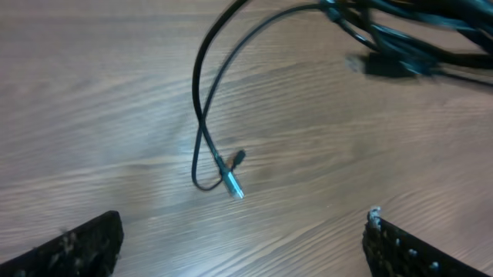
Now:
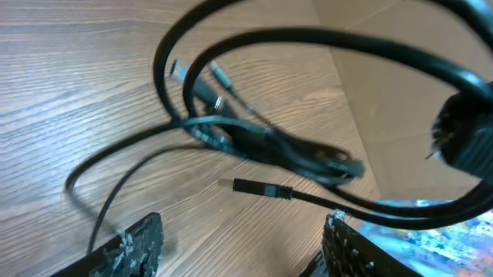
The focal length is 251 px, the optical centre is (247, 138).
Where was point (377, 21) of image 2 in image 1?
out of view
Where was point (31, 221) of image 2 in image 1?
[176, 170]
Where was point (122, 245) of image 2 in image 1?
on the gripper
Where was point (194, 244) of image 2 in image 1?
[297, 231]
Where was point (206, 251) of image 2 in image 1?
[307, 241]
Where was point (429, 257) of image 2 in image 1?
out of view
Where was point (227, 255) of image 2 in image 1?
[328, 253]
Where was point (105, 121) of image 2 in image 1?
[239, 98]
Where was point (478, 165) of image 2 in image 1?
on the gripper
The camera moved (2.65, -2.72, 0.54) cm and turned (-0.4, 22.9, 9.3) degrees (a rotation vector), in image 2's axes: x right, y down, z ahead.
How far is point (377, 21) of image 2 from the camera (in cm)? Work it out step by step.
Match in image 1: out of view, so can't triangulate
Estimated depth ≈ 74.1 cm
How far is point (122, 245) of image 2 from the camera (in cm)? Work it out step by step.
Match in image 1: it moves with the camera, so can't triangulate
Estimated depth ≈ 6.7 cm
